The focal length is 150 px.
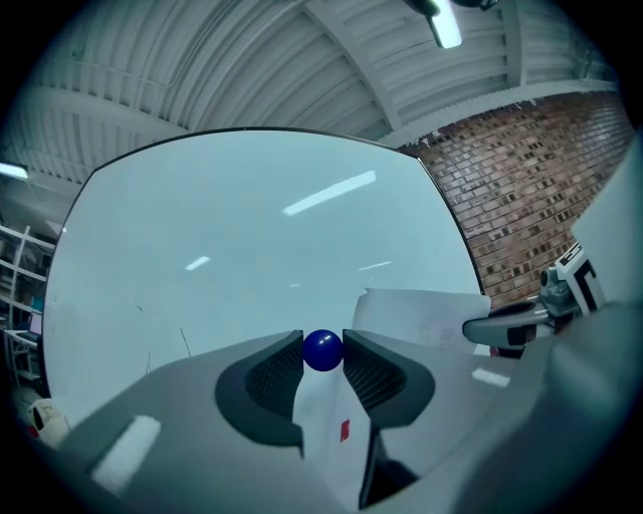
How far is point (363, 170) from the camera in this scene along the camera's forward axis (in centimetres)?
31.7

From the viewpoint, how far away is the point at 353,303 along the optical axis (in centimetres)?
20.2

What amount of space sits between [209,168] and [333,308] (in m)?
0.342

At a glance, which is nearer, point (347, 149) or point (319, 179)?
point (319, 179)

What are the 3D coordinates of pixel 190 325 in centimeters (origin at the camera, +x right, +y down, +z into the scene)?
(-16.5, 8.8, 14.6)

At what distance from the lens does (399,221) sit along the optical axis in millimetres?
282

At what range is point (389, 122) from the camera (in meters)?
1.150

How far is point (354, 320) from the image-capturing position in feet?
0.634

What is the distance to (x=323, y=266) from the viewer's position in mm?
212

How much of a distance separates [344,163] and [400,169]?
0.180 m

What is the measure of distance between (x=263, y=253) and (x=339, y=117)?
1710 millimetres

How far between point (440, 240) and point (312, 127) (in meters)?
1.647

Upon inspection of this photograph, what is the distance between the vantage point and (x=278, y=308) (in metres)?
0.180

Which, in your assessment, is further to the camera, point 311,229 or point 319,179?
point 319,179

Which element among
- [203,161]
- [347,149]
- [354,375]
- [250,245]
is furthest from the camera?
[347,149]

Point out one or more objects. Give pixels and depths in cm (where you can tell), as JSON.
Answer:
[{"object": "paper", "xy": [422, 313]}, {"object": "small blue ball-headed magnet", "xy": [324, 351], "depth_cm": 10.1}]

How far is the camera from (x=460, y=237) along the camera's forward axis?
33.1cm

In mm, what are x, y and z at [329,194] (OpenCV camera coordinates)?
(14, -113, 264)
